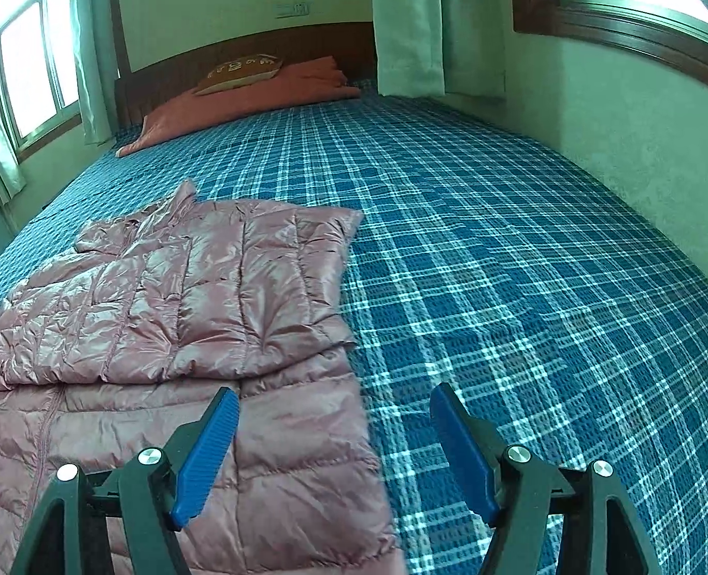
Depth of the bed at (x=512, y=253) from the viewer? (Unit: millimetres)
269

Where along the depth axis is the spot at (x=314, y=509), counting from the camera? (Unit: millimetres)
115

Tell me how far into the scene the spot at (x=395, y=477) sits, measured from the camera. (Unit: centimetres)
13.9

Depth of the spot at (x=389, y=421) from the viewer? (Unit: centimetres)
16.3

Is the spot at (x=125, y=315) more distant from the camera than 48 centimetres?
No

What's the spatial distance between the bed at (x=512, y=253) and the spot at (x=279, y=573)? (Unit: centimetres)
29.5

